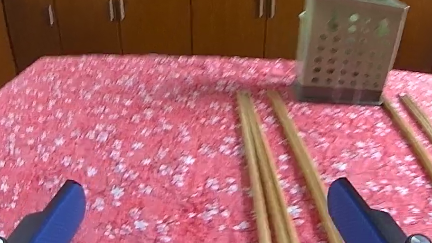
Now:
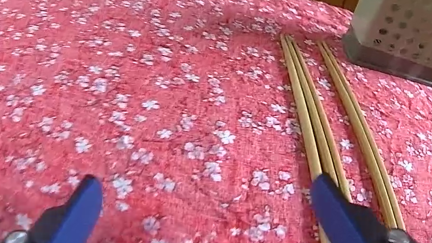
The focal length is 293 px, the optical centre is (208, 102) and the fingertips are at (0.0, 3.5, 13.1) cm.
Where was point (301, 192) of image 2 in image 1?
[242, 189]
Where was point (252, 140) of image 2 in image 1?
[207, 160]
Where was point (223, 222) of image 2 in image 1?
[184, 209]
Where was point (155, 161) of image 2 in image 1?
[139, 177]
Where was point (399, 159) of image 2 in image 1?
[333, 162]
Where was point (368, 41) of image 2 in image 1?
[307, 81]
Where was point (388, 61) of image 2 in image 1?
[330, 93]
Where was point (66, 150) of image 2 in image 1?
[80, 176]
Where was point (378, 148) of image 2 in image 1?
[312, 157]
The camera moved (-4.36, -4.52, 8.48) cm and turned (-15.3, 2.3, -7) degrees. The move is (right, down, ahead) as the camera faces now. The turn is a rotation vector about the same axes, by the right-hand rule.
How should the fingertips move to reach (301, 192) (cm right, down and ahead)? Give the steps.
Match in image 1: (242, 189)
Lens distortion: significant, but it mostly cancels in the depth
Corrected for the turn = (242, 189) rotated by (15.3, -2.3, 7) degrees = (223, 111)
Parallax in y = 111 - 192 = -81 px
Pixels from centre = 111 - 102 = 9 px
Depth = (focal length * move down - pixels from centre * move ahead) / parallax = (293 * (-4.52) - 9 * 8.48) / (-81) = (-1324.36 - 76.32) / (-81) = -1400.68 / (-81) = 17.3 cm
Right of the camera ~ 5.9 cm
Down from the camera ~ 5.7 cm
Offset = (right, down, depth) - fingertips = (5.9, 5.7, 17.3) - (0.0, 3.5, 13.1) = (5.9, 2.2, 4.2) cm
If I closed now, would that point be between the fingertips? no
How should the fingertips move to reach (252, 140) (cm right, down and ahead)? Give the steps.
Match in image 1: (207, 160)
Lens distortion: small
Corrected for the turn = (207, 160) rotated by (15.3, -2.3, 7) degrees = (193, 80)
Parallax in y = 80 - 140 = -60 px
Pixels from centre = 80 - 102 = -22 px
Depth = (focal length * move down - pixels from centre * move ahead) / parallax = (293 * (-4.52) - (-22) * 8.48) / (-60) = (-1324.36 - (-186.56)) / (-60) = -1137.8 / (-60) = 19.0 cm
Right of the camera = (x - centre x) * depth / focal length = (252 - 208) * 19.0 / 293 = 2.9 cm
Down from the camera = (y - centre y) * depth / focal length = (140 - 102) * 19.0 / 293 = 2.5 cm
Offset = (right, down, depth) - fingertips = (2.9, 2.5, 19.0) - (0.0, 3.5, 13.1) = (2.9, -1.0, 5.9) cm
If I closed now, would that point be between the fingertips? no
